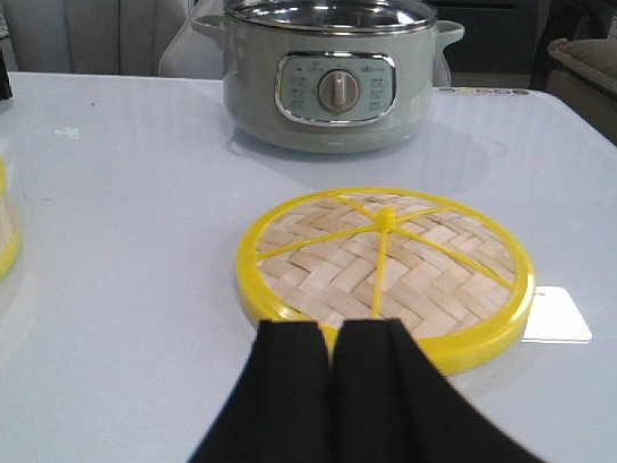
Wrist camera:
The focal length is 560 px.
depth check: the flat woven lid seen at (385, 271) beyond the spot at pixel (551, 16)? No
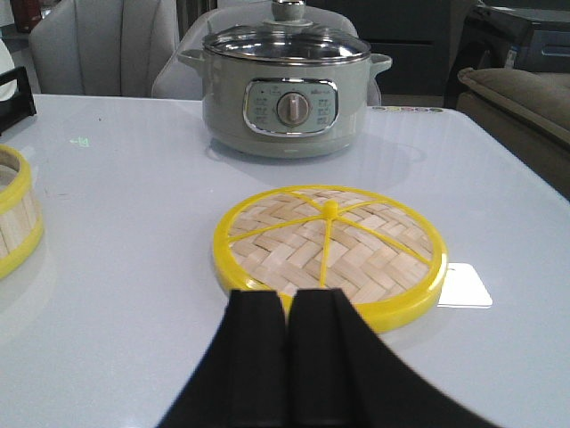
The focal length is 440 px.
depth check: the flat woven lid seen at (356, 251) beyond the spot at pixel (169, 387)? Yes
